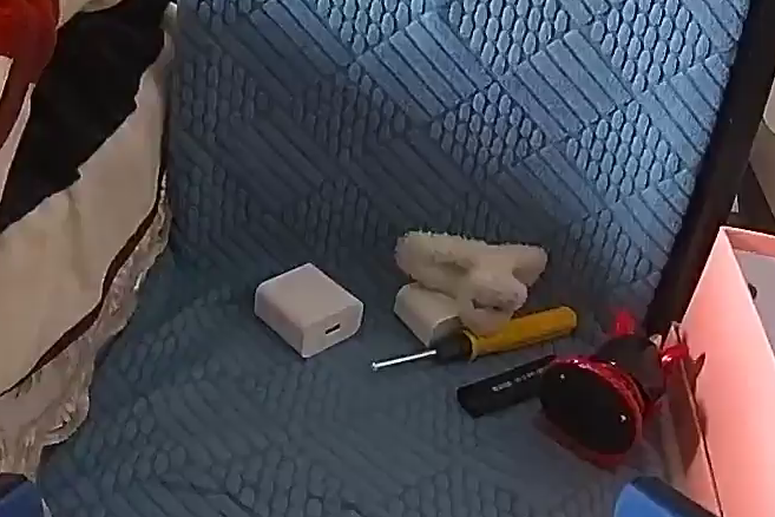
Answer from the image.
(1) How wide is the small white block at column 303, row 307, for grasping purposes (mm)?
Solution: 62 millimetres
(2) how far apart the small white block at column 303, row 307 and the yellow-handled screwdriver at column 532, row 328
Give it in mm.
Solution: 157 millimetres
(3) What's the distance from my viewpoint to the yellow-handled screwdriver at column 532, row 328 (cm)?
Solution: 59.4 centimetres
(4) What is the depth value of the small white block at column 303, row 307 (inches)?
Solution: 22.3 inches
